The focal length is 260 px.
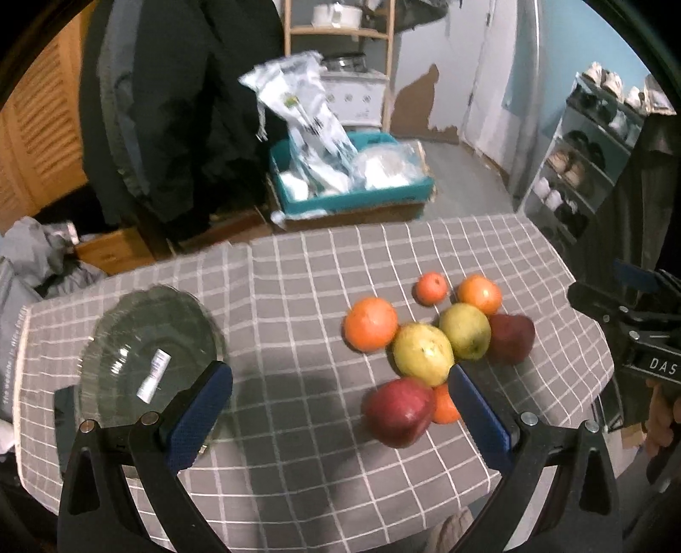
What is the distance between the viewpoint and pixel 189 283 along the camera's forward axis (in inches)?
12.89

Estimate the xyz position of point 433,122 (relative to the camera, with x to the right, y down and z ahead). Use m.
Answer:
(0.655, -1.138, 1.462)

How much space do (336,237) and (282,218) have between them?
0.179 metres

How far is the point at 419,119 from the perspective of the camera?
1428 mm

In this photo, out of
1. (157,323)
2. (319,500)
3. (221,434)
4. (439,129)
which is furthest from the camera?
(439,129)

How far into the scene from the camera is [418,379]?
0.254 metres

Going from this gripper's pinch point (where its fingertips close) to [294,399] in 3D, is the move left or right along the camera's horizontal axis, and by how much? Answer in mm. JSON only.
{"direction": "left", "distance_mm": 46}

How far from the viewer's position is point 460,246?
1.343 feet

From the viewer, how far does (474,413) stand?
3.08 inches

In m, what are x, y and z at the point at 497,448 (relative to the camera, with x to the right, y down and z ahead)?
(0.050, 0.051, 0.059)

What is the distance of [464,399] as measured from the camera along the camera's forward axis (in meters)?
0.088

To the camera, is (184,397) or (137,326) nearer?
(184,397)

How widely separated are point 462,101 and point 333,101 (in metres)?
1.374

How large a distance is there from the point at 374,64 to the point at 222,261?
797 mm

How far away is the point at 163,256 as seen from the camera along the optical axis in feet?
2.503

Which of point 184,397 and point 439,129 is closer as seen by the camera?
point 184,397

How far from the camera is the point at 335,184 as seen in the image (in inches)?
21.14

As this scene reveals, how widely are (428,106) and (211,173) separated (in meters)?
1.519

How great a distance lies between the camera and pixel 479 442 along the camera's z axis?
0.233 feet

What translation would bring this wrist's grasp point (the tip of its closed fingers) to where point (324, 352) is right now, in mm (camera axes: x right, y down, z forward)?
(-16, 41, 163)

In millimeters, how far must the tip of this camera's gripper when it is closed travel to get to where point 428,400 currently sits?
136

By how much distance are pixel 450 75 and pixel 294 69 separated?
1.427m

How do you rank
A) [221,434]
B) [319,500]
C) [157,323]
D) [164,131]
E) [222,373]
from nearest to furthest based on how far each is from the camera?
[222,373], [319,500], [221,434], [157,323], [164,131]

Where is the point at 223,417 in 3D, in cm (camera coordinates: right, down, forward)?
(-12.5, 14.0, 23.7)

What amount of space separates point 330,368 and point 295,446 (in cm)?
9.6

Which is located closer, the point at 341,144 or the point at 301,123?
the point at 301,123

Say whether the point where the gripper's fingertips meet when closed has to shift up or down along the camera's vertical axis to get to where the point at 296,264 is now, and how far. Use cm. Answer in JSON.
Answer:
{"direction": "up", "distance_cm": 6.6}
